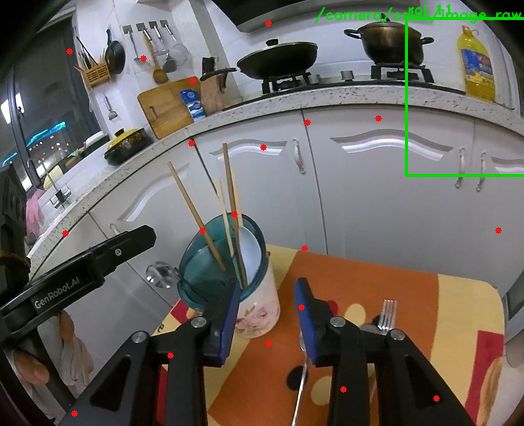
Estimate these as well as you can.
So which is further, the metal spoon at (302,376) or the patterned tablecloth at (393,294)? The patterned tablecloth
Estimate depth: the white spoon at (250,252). 23.8 centimetres
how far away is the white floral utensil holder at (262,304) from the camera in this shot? 21.9 centimetres
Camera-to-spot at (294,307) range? 29.1 centimetres
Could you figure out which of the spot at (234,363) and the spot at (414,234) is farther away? The spot at (414,234)
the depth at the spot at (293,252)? 37.7 centimetres
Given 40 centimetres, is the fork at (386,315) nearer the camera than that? Yes
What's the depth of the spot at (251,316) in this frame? 21.7 centimetres
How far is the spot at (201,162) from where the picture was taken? 75.8 centimetres
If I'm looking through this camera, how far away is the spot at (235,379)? 22.4 centimetres
